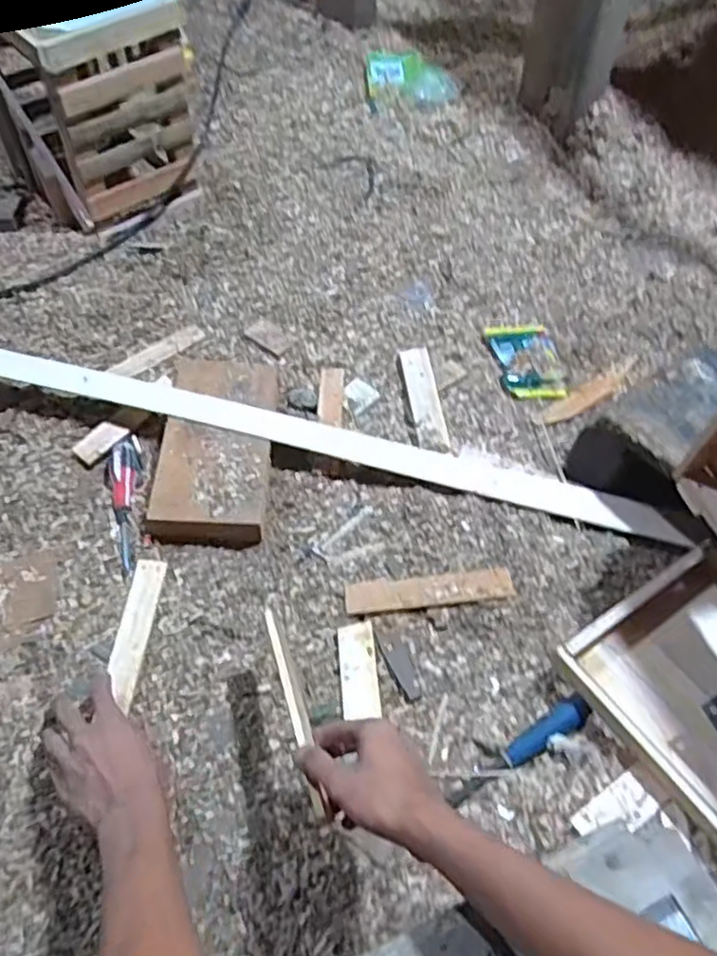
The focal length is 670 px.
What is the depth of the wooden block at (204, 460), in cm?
76.5
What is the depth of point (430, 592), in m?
0.690
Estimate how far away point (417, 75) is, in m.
1.183
